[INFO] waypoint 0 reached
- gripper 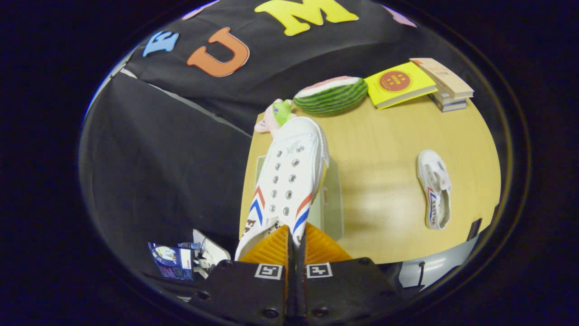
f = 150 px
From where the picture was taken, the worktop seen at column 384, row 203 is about 13.4 inches away.
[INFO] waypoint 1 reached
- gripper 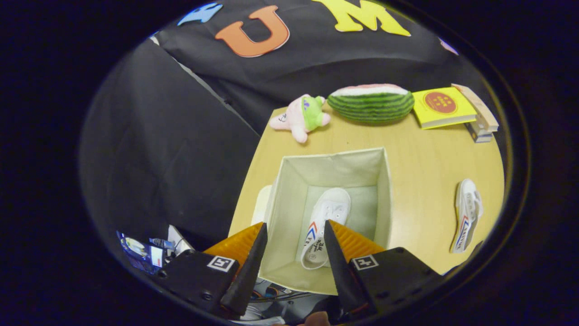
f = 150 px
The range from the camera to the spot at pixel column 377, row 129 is 16.4 inches.
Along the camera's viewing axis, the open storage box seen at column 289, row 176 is 11.0 inches out.
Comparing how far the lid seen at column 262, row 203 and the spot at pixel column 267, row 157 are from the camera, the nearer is the lid seen at column 262, row 203.
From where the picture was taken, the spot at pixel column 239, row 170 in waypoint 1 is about 36.6 inches away.
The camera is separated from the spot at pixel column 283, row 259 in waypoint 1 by 9.7 inches.
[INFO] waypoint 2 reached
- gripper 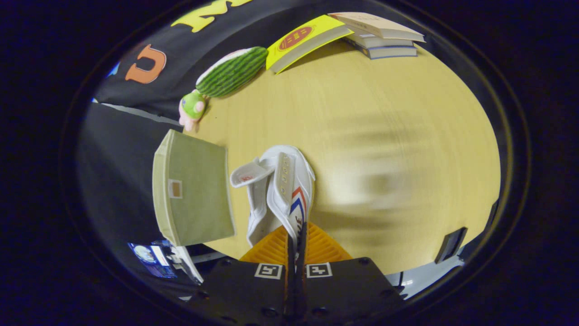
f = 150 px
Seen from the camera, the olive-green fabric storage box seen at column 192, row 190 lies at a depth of 9.6 inches.
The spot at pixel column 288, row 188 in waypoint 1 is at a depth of 11.0 inches.
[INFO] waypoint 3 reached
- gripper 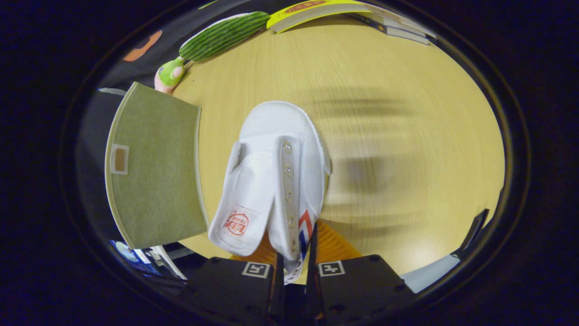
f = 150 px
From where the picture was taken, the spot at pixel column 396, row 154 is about 5.2 inches away.
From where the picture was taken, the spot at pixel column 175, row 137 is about 6.9 inches away.
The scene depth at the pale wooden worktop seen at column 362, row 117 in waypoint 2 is 9.0 inches.
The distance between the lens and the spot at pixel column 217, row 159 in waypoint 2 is 13.2 inches.
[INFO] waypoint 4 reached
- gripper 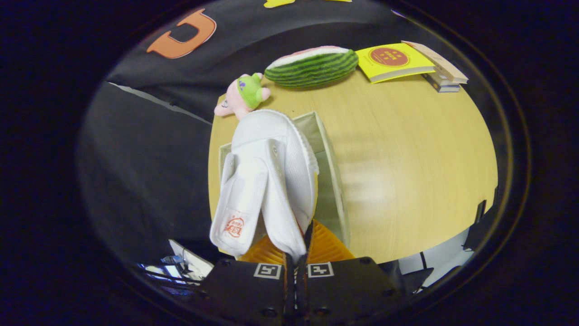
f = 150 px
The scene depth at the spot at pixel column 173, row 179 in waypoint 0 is 26.4 inches.
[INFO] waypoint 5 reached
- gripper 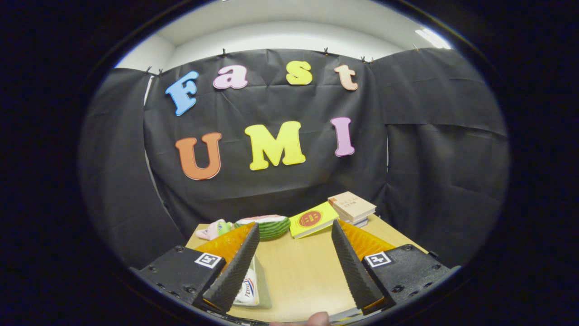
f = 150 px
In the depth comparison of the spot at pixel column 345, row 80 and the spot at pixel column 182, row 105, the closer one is the spot at pixel column 182, row 105.
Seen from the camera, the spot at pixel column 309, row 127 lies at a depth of 35.1 inches.
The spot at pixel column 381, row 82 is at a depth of 33.9 inches.
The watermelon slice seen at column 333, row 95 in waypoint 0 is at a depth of 16.8 inches.
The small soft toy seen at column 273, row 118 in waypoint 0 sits 22.8 inches from the camera.
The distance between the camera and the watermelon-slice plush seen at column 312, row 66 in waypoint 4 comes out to 11.6 inches.
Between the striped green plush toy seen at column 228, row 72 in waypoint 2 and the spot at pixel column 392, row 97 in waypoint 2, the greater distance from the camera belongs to the striped green plush toy seen at column 228, row 72 in waypoint 2.
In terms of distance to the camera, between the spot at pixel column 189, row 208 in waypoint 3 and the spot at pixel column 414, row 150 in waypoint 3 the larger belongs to the spot at pixel column 189, row 208 in waypoint 3.
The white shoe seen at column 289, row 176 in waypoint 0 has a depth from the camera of 5.7 inches.
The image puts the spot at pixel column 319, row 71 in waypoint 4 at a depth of 12.2 inches.
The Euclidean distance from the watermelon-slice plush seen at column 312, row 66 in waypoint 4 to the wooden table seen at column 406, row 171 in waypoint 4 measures 15.2 inches.
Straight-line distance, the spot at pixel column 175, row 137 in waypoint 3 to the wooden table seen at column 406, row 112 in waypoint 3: 13.4 inches.
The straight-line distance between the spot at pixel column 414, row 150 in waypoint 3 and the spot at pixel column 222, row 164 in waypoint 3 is 10.3 inches.
